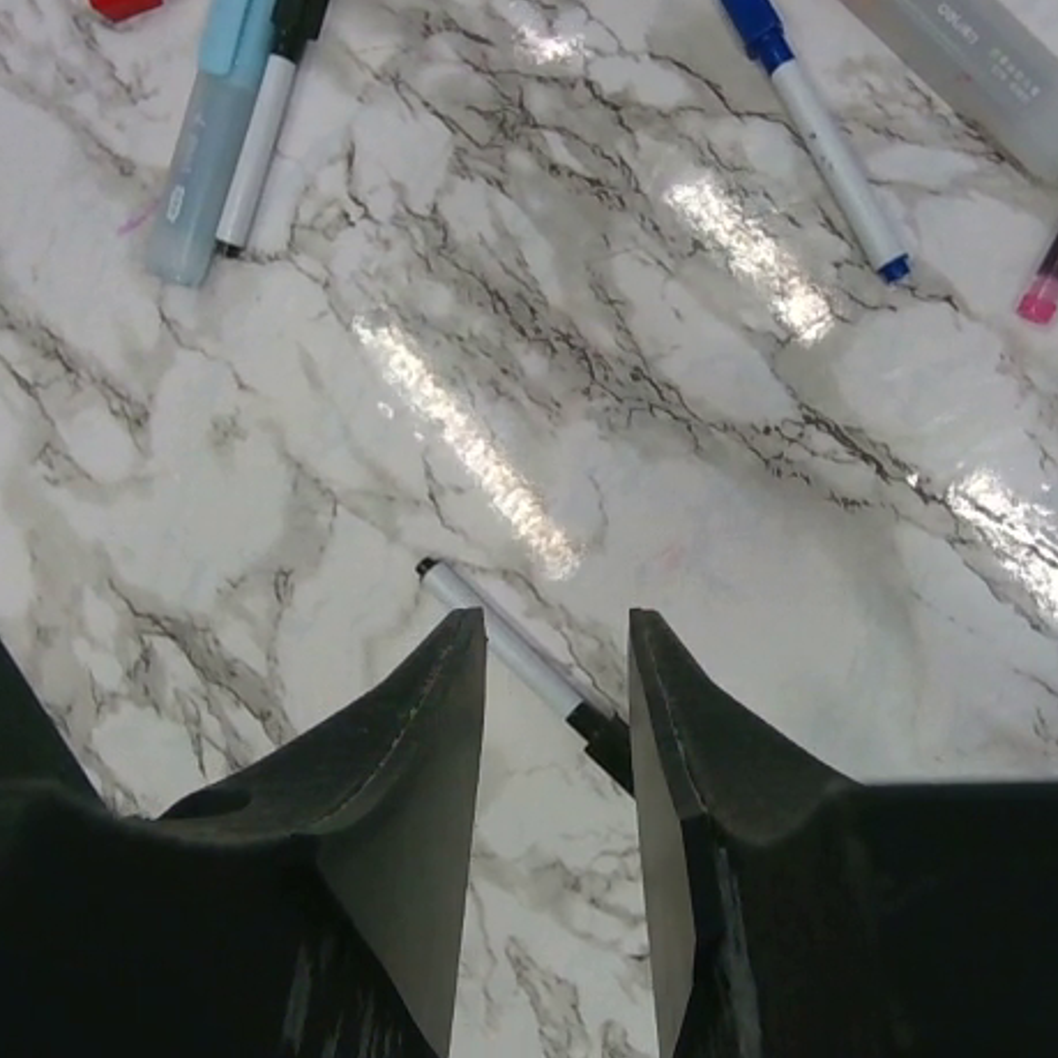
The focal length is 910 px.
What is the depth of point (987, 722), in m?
0.260
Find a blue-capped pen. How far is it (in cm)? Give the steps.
Location: (240, 21)
Endpoints: (187, 110), (248, 125)
Size in the image = √((248 - 187)² + (125 - 110)²) = 63 px
True size ≈ 2.2 cm
Depth = focal length × true size / size in the image = 910 × 2.2 / 63 = 31.8 cm
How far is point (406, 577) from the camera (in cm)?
31.4
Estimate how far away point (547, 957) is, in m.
0.303
